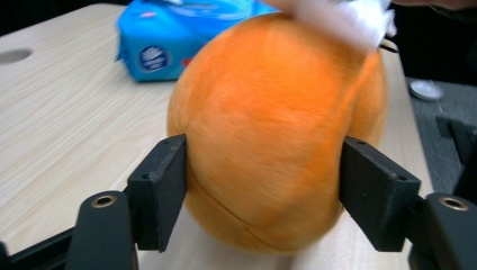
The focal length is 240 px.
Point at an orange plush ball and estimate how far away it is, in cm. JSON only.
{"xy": [276, 129], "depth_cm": 8.2}
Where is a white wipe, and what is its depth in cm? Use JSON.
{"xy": [348, 19], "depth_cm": 10.2}
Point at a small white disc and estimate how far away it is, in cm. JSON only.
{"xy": [425, 88], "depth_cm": 130.1}
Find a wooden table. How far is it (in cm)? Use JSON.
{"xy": [62, 129], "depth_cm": 22.8}
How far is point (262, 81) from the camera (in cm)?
9.8
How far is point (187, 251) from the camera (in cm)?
14.8
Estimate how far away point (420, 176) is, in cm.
18.8
